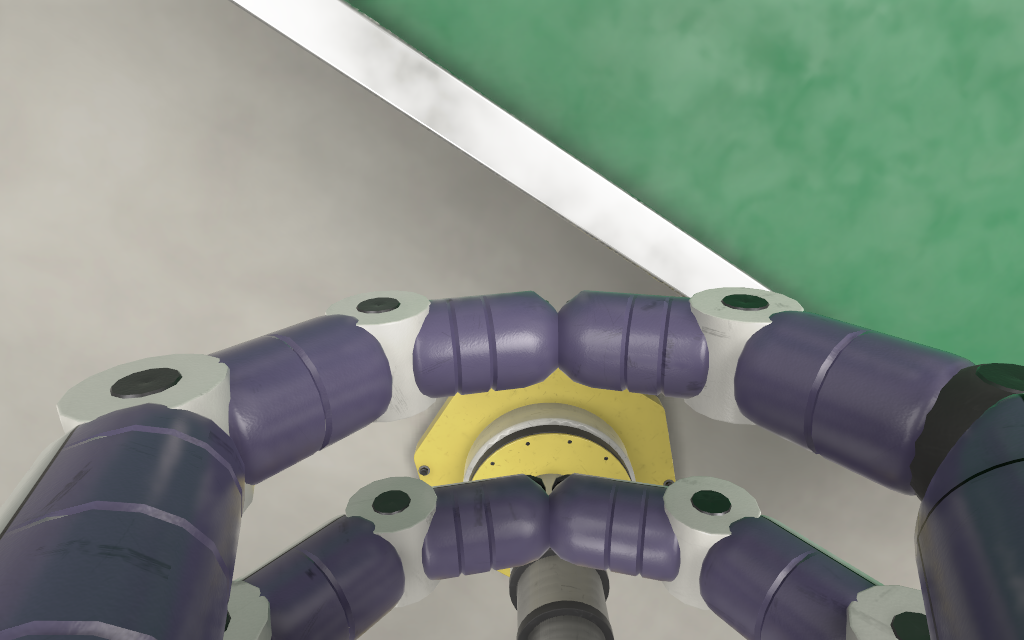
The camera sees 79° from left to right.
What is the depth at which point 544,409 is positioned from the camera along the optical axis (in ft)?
4.247

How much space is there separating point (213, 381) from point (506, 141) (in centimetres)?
29.9

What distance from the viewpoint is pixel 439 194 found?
122.1cm

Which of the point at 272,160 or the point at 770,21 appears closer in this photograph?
the point at 770,21

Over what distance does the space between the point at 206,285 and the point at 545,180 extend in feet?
3.620

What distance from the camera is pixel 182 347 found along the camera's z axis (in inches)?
52.13

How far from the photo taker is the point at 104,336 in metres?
1.314

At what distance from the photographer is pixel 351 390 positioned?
5.29 inches

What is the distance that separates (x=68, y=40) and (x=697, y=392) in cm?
139.7

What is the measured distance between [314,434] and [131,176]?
1.319m

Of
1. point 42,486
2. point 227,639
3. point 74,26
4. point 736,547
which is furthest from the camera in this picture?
point 74,26

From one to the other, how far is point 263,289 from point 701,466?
3.434ft

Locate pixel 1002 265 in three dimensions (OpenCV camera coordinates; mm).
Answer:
(340, -38, 429)

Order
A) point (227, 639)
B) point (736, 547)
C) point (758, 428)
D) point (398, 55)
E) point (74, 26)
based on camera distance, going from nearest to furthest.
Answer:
point (227, 639)
point (736, 547)
point (398, 55)
point (74, 26)
point (758, 428)

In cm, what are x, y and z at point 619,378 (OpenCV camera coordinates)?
(2.6, 1.4, 15.2)

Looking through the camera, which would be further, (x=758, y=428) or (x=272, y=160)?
(x=758, y=428)

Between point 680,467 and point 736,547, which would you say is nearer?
point 736,547

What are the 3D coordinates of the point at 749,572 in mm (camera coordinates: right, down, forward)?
(58, 61, 150)

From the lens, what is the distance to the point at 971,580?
0.237 ft

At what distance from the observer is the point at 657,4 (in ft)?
1.225

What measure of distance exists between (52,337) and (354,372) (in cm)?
151.0

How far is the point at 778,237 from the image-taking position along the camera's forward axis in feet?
1.383

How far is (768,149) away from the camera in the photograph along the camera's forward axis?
40.2 cm
